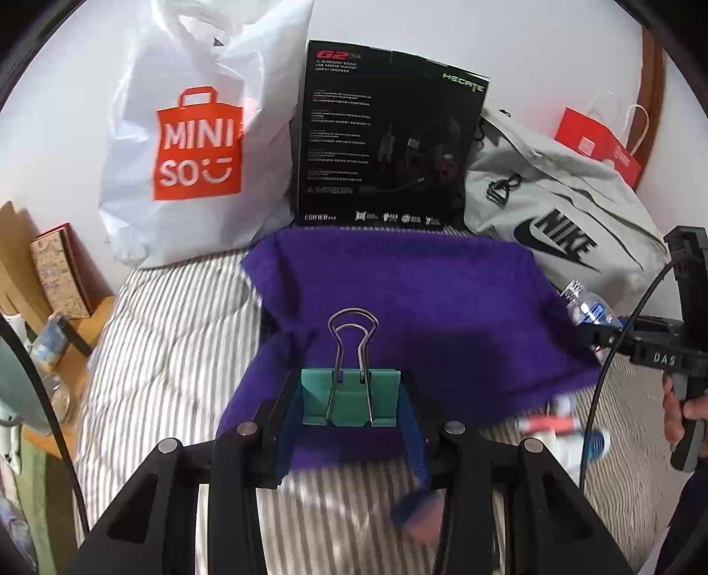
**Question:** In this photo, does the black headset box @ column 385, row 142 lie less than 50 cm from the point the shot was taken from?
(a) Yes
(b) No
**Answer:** a

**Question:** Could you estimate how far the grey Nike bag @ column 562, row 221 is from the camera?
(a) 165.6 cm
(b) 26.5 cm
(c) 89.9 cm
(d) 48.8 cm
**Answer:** b

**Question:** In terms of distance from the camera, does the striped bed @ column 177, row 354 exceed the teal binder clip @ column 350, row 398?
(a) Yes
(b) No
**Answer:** a

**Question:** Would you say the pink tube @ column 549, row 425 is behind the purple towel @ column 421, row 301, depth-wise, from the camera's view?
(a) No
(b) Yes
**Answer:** a

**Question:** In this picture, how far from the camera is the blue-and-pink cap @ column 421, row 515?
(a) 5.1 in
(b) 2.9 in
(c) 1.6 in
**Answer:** a

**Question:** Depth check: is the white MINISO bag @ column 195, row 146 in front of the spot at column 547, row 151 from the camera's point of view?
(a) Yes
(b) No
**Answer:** a

